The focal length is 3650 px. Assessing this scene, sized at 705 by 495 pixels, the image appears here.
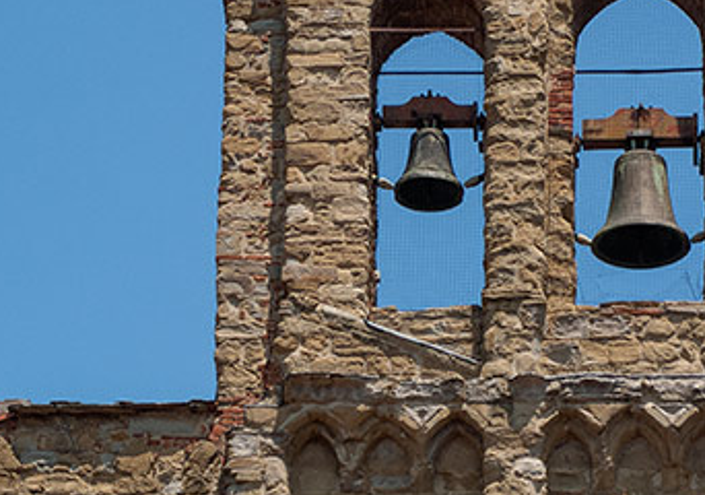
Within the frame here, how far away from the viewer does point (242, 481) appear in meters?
22.4

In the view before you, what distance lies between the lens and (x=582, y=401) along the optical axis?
22409mm

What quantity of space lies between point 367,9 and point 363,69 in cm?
42

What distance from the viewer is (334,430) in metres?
22.6

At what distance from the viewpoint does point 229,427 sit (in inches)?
894

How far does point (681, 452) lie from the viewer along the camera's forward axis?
22.3 m

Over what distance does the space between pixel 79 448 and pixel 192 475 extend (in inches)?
29.8

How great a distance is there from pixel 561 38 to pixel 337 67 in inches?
58.0

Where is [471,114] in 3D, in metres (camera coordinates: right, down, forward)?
(0.77, -0.87, 23.84)

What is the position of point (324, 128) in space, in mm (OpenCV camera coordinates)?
(-178, -759, 23414)

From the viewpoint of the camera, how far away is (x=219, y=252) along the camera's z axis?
23186mm

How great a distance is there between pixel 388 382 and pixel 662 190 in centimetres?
228

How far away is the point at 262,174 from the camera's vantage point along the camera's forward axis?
23388mm

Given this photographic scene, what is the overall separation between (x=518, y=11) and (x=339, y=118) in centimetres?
136

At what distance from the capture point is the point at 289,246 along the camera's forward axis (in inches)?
908

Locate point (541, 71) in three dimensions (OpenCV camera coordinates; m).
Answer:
(1.21, -1.14, 23.49)

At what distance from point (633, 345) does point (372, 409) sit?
1.68 meters

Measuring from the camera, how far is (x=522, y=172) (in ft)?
76.0
